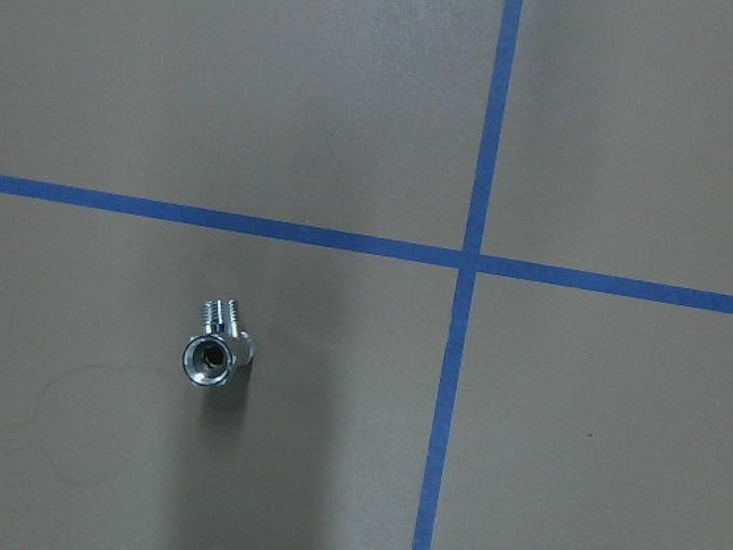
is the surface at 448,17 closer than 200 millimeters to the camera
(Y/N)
N

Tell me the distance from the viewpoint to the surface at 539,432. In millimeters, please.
342 millimeters

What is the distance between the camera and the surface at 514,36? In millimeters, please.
340 millimeters

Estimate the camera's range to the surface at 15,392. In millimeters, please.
349 millimeters

